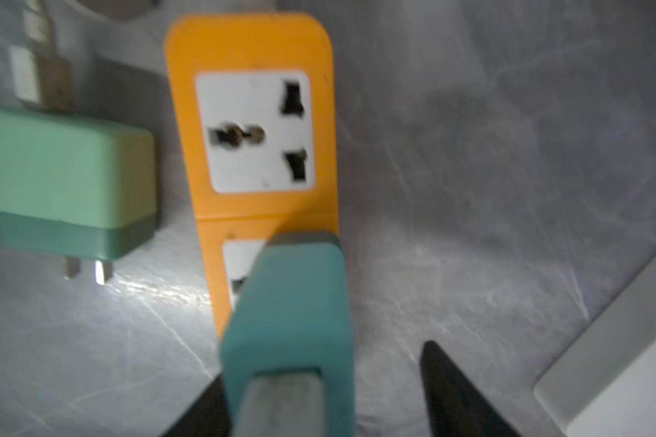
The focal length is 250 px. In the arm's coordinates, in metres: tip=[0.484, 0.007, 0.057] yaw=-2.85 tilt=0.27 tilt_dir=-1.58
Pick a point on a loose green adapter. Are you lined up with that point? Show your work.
Loose green adapter: pixel (67, 172)
Spot straight below the gripper: (328, 299)
Offset right in the picture ≈ -0.092 m
Offset up in the picture ≈ 0.064 m
Picture right, in the arm's axes = (cos(yaw), sin(yaw)) = (cos(-2.85), sin(-2.85)) = (-0.958, -0.287)
Picture up, in the arm's axes = (-sin(yaw), cos(yaw)) = (0.287, -0.958)
Move = offset right × picture right + offset up × picture up = -0.092 × (-0.958, -0.287) + 0.064 × (0.287, -0.958) = (0.107, -0.035) m
Goal = tip + move = (0.484, 0.007) + (0.107, -0.035) = (0.591, -0.028) m
Length of the move = √(0.107² + (-0.035)²) = 0.113 m
Lined up (within 0.02 m)? 0.113 ≥ 0.02, so no
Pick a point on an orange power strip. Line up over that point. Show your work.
Orange power strip: pixel (251, 45)
Spot straight below the gripper: (328, 299)
Offset right in the picture ≈ -0.025 m
Offset up in the picture ≈ 0.099 m
Picture right, in the arm's axes = (cos(yaw), sin(yaw)) = (cos(-2.85), sin(-2.85)) = (-0.958, -0.287)
Picture up, in the arm's axes = (-sin(yaw), cos(yaw)) = (0.287, -0.958)
Move = offset right × picture right + offset up × picture up = -0.025 × (-0.958, -0.287) + 0.099 × (0.287, -0.958) = (0.052, -0.088) m
Goal = tip + move = (0.484, 0.007) + (0.052, -0.088) = (0.536, -0.081) m
Length of the move = √(0.052² + (-0.088)²) = 0.102 m
Lined up to begin with (within 0.02 m)? 0.102 ≥ 0.02, so no
